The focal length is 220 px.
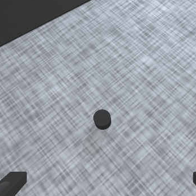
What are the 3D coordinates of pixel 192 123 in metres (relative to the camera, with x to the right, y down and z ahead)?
(0.121, 0.032, 0.267)

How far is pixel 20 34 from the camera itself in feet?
1.138

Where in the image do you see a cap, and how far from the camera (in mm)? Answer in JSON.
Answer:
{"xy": [102, 119], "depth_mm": 263}

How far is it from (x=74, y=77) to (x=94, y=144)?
0.332 feet

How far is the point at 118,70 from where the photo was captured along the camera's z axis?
308mm

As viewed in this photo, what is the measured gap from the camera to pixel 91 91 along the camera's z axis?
0.979ft

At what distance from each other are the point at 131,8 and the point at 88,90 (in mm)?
162

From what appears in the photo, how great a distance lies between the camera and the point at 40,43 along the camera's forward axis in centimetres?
34.0

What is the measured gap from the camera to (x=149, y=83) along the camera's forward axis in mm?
295

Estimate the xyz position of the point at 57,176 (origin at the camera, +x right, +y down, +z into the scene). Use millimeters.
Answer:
(-47, 92, 258)

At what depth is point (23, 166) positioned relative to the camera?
0.267 m

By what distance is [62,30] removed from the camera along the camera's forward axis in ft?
1.138

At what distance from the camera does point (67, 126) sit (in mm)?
282
